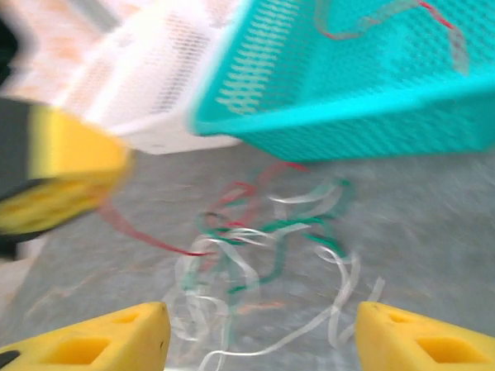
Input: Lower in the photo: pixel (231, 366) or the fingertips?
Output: pixel (231, 366)
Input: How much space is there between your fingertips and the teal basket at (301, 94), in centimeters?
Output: 32.1 cm
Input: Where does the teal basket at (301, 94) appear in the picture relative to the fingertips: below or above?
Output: above
